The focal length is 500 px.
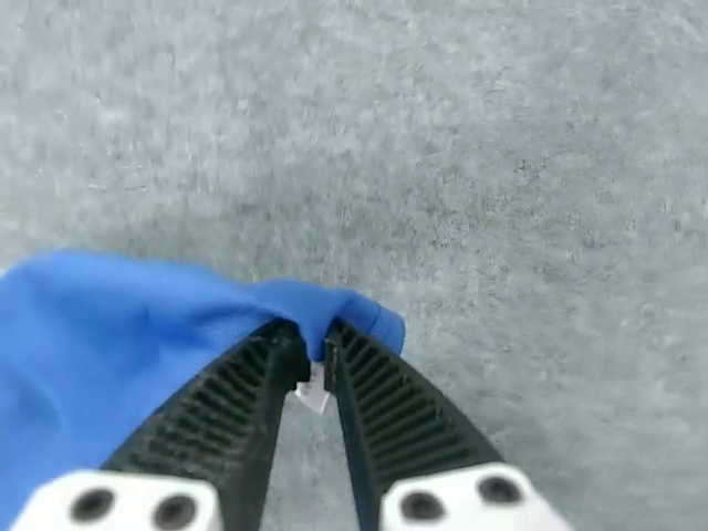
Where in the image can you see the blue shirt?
(123, 321)

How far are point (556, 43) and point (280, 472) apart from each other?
0.950ft

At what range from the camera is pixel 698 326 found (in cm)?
28.9

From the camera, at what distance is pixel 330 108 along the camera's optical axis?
0.283 m

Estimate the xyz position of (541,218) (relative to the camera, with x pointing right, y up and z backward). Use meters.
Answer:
(0.112, 0.023, -0.290)

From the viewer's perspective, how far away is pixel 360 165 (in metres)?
0.282

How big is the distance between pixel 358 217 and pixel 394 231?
0.021 metres

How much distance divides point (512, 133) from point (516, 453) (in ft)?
0.586

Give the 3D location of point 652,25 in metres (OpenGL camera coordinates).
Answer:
(0.188, 0.144, -0.310)

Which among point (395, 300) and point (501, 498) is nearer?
point (501, 498)

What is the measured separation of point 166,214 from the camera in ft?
0.880

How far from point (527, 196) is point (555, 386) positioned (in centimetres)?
10.8

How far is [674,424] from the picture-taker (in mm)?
280

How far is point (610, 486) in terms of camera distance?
27.3 centimetres

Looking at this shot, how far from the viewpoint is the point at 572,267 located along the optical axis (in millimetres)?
288

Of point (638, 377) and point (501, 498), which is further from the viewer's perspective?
point (638, 377)

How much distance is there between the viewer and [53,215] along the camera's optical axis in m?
0.263
